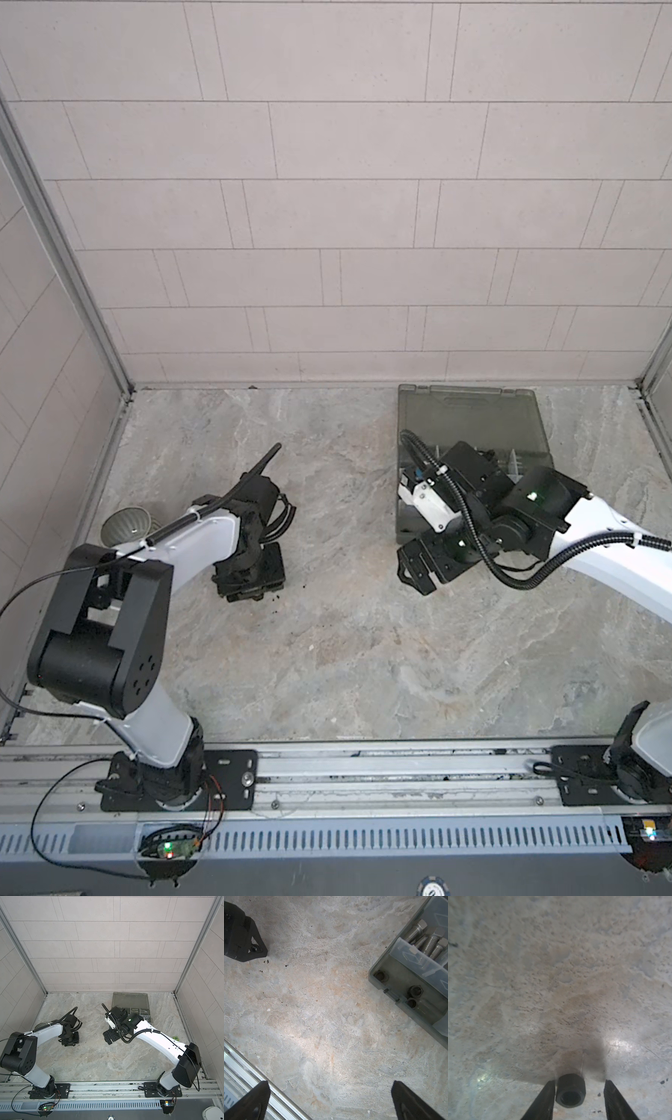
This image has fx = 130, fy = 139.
The range from the camera to the spot at pixel 525,932 is 67mm.
Of the spot at pixel 575,918 and the black hex nut near 570,1090, the camera is closer to the spot at pixel 575,918.
Looking through the camera, the table near 581,973 is about 70mm away.
The distance of the spot at pixel 483,1022 from the table near 581,973 is about 66mm.
Along the camera's viewing axis, the spot at pixel 483,1022 is 86mm out.
Relative to the camera, the spot at pixel 548,1109 sits at a depth of 72mm.
